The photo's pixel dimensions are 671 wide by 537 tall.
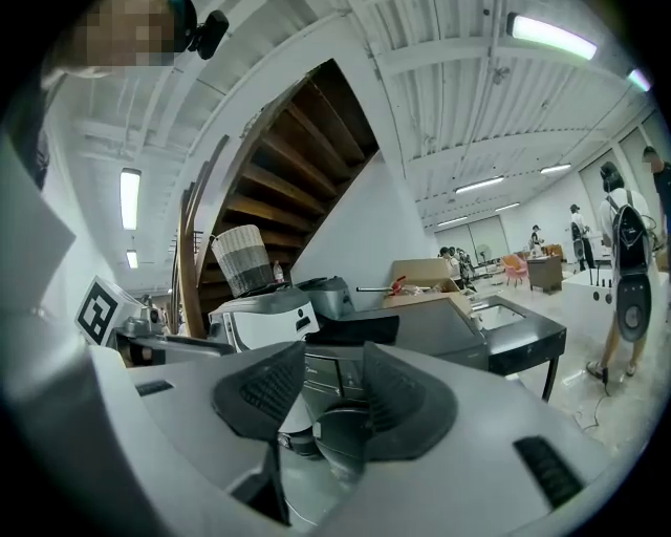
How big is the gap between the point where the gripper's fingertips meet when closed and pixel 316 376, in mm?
468

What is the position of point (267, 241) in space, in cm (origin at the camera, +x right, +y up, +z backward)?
(-75.1, 27.0, -164.8)

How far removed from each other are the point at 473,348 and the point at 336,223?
190.8cm

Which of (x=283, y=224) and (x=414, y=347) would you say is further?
(x=283, y=224)

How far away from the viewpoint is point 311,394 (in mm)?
476

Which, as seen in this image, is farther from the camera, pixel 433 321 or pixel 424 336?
pixel 433 321

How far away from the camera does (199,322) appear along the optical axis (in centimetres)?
120.8

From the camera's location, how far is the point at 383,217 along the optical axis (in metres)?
1.81

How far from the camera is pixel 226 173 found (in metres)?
0.96

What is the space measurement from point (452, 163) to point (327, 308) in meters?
3.08

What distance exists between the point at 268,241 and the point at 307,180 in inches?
30.33

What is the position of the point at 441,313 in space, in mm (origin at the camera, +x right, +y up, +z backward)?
(415, -184, -544)

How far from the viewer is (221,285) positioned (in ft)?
5.55

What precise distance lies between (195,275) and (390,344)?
1.78 meters

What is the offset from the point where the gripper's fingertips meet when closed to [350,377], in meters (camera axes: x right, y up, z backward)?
(0.047, -0.260, -0.288)

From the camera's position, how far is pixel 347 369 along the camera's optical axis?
0.40m

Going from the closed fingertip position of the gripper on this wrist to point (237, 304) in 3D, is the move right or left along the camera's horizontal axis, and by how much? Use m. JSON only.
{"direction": "left", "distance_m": 0.576}

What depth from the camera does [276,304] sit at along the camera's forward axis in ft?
2.76

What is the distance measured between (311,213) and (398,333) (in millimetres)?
1762

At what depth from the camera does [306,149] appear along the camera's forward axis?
1.23m

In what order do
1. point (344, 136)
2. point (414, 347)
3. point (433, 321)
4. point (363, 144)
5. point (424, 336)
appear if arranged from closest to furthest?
point (414, 347) < point (424, 336) < point (433, 321) < point (344, 136) < point (363, 144)

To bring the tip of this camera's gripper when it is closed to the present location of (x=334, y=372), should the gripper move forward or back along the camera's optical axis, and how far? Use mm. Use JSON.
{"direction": "forward", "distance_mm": 312}

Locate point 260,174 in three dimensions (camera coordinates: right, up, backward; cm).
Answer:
(-61.0, 73.8, -110.1)

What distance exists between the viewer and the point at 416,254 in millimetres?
1737

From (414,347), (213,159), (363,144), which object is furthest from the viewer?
(363,144)

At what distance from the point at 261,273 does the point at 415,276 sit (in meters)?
1.42

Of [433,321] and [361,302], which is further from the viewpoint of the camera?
[361,302]
